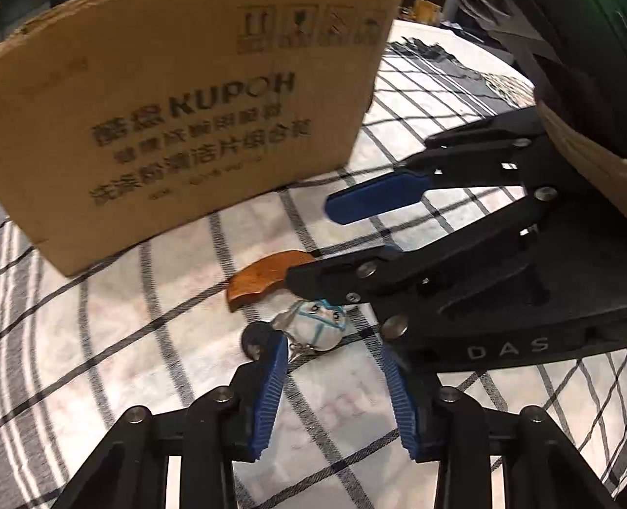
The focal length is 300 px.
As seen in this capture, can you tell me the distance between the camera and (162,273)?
6.69 inches

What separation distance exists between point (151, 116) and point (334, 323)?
0.13m

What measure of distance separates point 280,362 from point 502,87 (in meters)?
0.66

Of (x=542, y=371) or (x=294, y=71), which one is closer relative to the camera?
(x=294, y=71)

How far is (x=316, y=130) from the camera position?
18.0 cm

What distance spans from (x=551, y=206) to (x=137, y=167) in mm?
173

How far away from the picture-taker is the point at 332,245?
195 mm

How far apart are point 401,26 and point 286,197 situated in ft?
2.21

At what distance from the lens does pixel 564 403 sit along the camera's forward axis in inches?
5.82

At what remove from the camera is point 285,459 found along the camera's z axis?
126mm

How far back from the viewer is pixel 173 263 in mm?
174

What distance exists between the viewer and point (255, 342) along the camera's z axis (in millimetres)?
149

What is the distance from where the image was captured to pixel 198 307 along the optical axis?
6.40 inches

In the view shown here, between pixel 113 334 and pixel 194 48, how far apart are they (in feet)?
0.51

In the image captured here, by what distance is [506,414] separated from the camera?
0.07 meters

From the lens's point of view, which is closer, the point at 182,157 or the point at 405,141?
the point at 182,157

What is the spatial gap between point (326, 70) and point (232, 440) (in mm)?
168

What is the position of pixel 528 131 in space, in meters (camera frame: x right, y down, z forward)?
(0.090, -0.053, 0.095)

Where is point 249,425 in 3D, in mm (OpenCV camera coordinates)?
(-18, 46, 71)

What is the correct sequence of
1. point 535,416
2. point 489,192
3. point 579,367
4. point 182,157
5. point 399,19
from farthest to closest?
point 399,19, point 489,192, point 579,367, point 182,157, point 535,416

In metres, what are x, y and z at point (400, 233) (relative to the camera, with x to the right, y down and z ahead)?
(0.062, -0.015, 0.208)

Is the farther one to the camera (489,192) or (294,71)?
(489,192)

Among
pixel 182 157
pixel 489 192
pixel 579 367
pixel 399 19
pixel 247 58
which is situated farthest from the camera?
pixel 399 19
